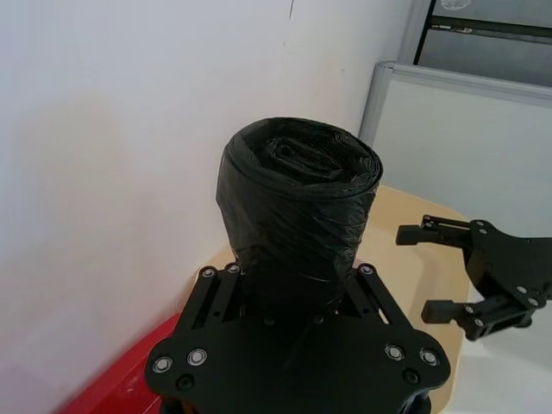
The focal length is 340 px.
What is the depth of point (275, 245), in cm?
10.8
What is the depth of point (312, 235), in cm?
10.2
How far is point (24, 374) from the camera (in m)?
0.190
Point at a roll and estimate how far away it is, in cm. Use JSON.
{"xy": [297, 208], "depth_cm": 9.6}
